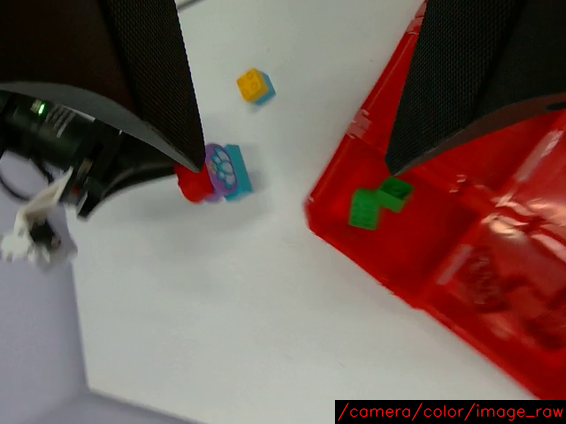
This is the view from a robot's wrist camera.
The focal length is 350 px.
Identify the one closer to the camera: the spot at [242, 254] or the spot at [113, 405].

the spot at [242, 254]

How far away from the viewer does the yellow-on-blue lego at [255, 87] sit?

45.5cm

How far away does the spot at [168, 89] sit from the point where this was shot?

10.2cm

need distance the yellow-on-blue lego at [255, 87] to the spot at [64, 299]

64.8cm

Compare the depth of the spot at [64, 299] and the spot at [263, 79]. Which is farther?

the spot at [64, 299]

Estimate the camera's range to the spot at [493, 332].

34.8cm

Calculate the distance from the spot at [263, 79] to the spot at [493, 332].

40.3cm

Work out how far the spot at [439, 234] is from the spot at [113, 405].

71.4cm

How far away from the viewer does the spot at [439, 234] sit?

38.9cm

